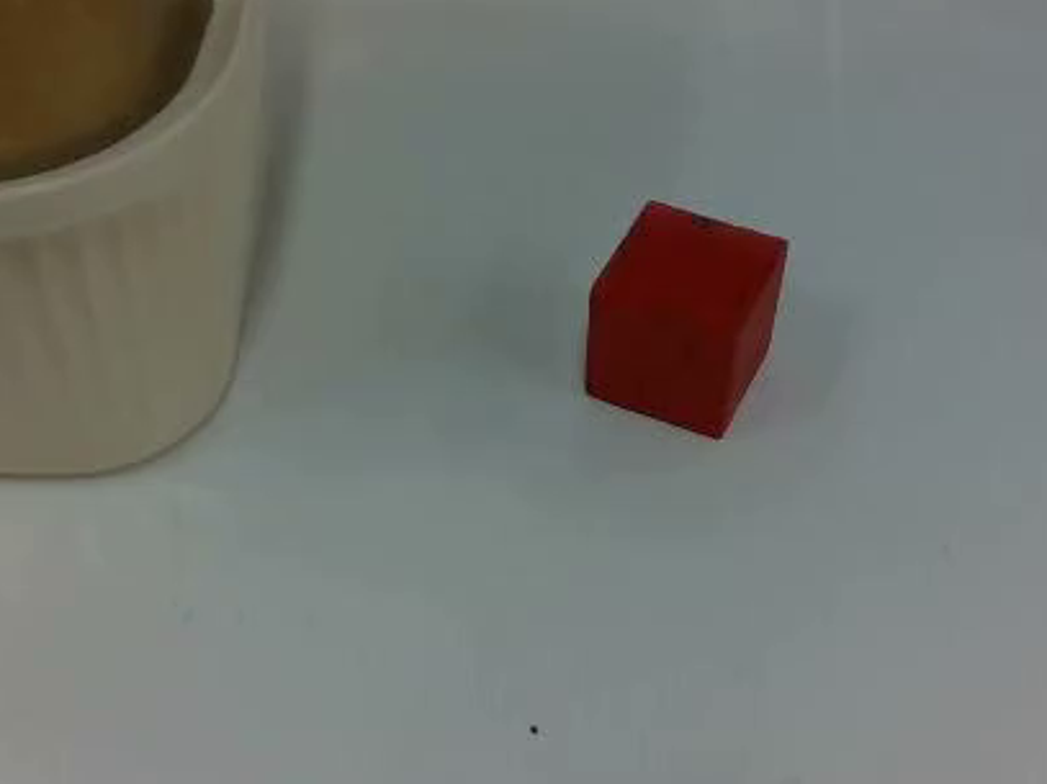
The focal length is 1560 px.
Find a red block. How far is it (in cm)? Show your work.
Location: (688, 317)
Edge pixels: (650, 418), (710, 218)
Size in the image = sqrt((710 - 650)^2 + (418 - 218)^2) = 209 px
Actual size: about 6.8 cm
Depth = focal length * actual size / size in the image = 1560 * 6.8 / 209 = 50.8 cm
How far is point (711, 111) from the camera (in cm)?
63.1
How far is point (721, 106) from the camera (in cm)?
63.3
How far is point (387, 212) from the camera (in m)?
0.599
